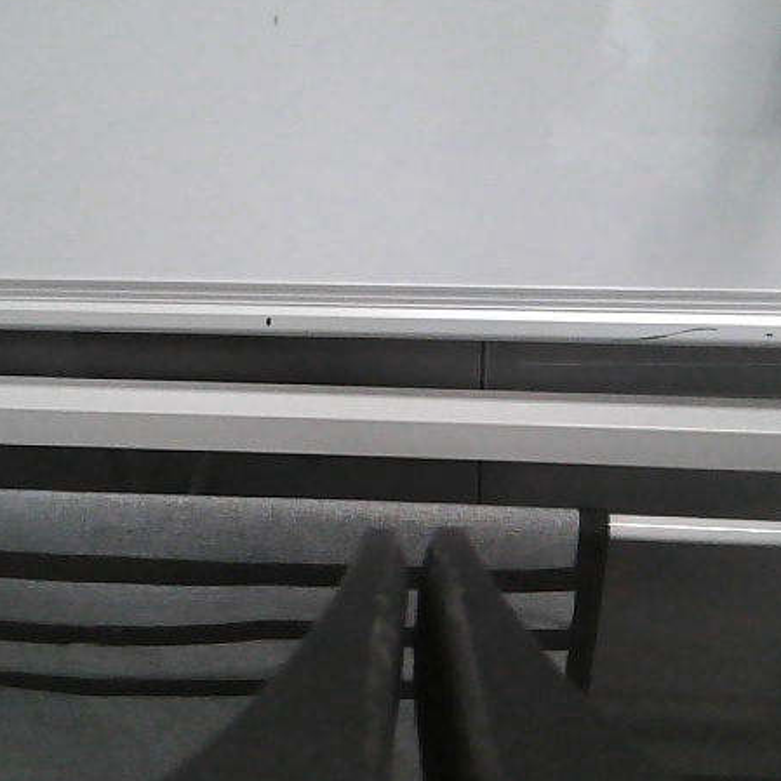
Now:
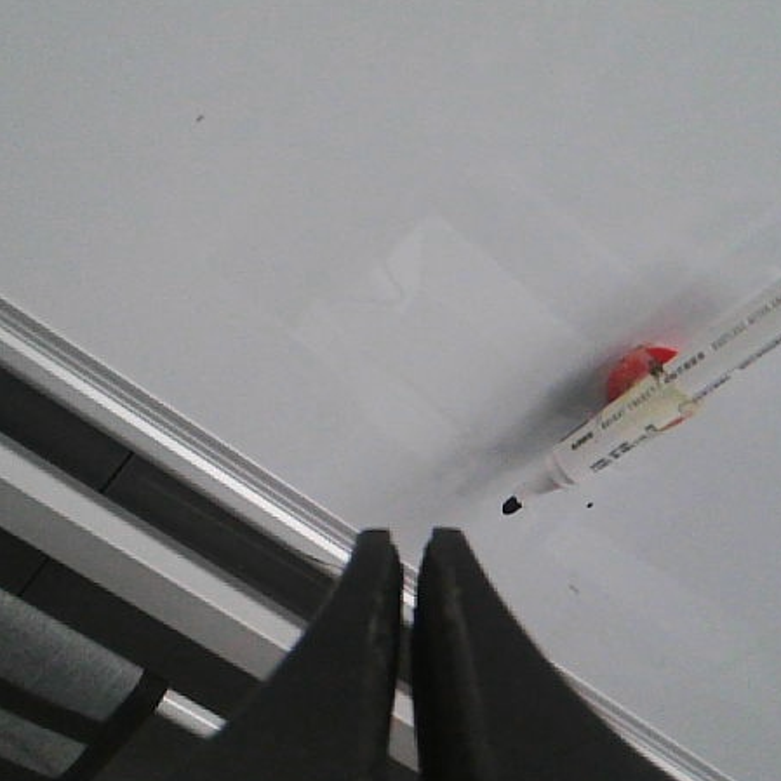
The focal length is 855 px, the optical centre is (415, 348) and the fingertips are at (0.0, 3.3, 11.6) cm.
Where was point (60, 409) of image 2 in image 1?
[387, 341]
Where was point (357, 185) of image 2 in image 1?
out of view
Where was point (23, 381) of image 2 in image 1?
[333, 337]
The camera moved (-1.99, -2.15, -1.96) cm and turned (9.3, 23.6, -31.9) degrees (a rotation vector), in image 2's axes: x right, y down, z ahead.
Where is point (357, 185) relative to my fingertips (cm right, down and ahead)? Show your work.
Same point in image 1: out of view, so can't triangulate
Depth: about 25.2 cm
Right of the camera = (x - centre x) * depth / focal length = (357 - 415) * 25.2 / 855 = -1.7 cm
Down from the camera = (y - centre y) * depth / focal length = (185 - 348) * 25.2 / 855 = -4.8 cm
From the fingertips = (right, down, depth) - fingertips = (-1.7, -4.8, 25.2) - (0.0, 3.3, 11.6) = (-1.7, -8.1, 13.6) cm
Between the fingers? no
